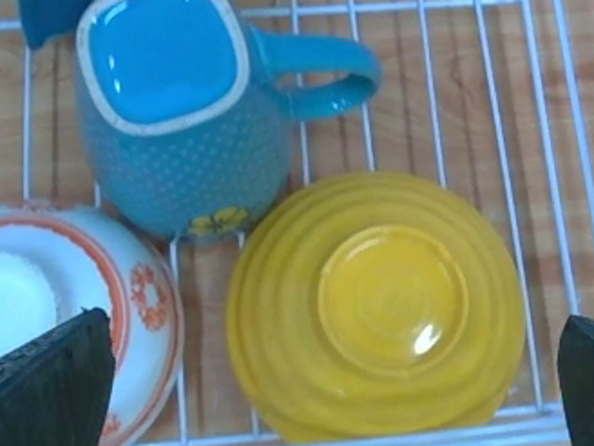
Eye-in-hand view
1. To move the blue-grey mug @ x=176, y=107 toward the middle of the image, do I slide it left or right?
Right.
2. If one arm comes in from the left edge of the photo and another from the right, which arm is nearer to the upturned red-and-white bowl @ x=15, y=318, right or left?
Left.
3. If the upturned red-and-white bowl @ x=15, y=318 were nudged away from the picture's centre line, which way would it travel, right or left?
Left.
